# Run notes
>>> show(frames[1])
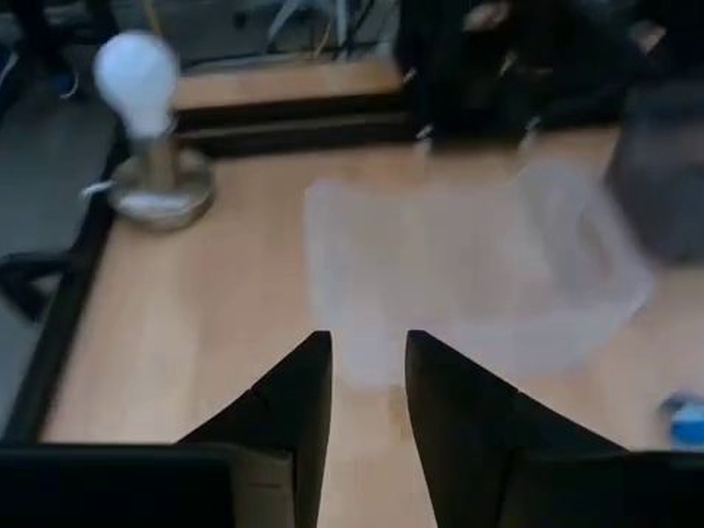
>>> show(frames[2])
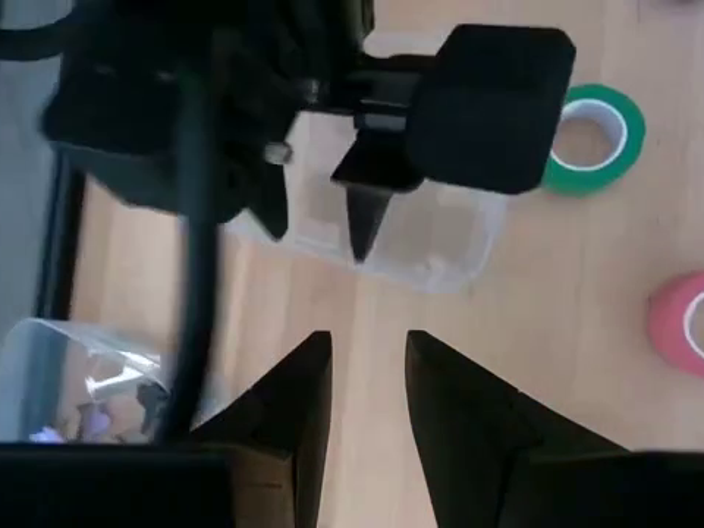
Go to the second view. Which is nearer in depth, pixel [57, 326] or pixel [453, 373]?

That would be pixel [453, 373].

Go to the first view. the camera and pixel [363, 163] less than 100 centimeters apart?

yes

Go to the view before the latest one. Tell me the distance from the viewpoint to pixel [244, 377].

Roughly 33.6 centimeters.

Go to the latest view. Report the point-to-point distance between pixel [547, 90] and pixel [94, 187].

I get 36.7 centimeters.

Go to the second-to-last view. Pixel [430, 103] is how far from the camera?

About 48.1 centimeters.

